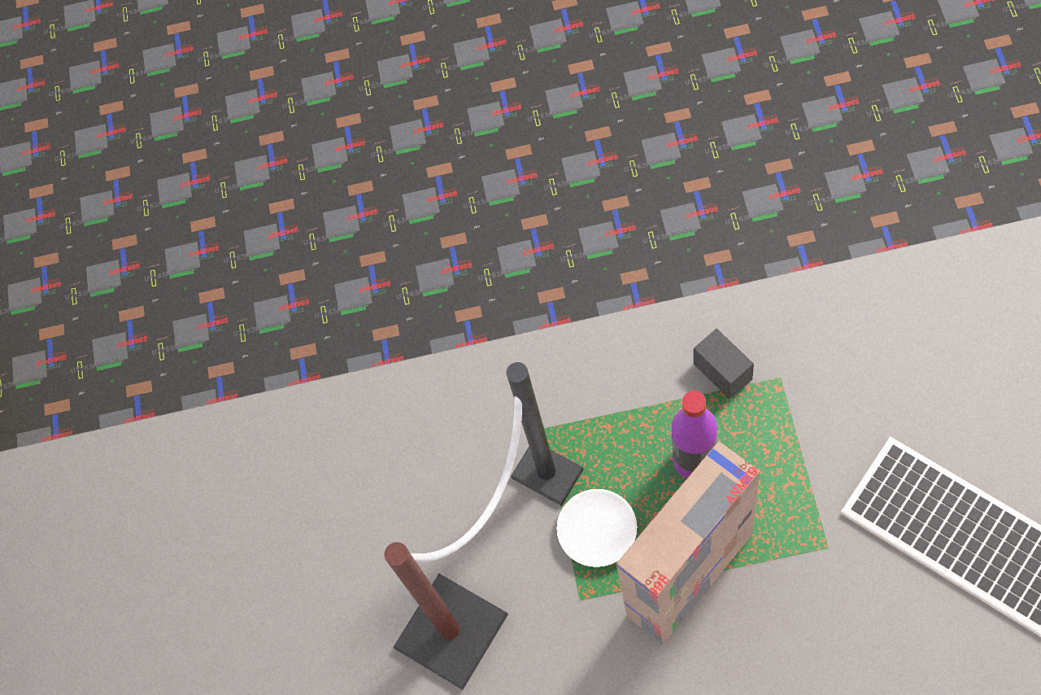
Compute the depth of the keyboard at x=952, y=531 in camera coordinates. I need it in m. Leave out the unit. 2.00
Estimate the camera's range to the bottle at x=692, y=433. I need it in m. Leave out the unit. 1.94
Order the surface at x=591, y=236 and the surface at x=986, y=370 by distance to the camera: which is closest? surface at x=986, y=370
Estimate the camera's range to the surface at x=191, y=616. I need it in m. Leave out the unit. 2.09
I wonder if the surface at x=424, y=602 is further away from the camera than the surface at x=667, y=437. Answer yes or no. no
How far away does the bowl at x=596, y=527 sit from the point where this was shot? I need it in m. Leave out the unit. 2.07
From where this photo was taken, how far away is the box at x=723, y=363? I need it in m. Leave out the unit. 2.08
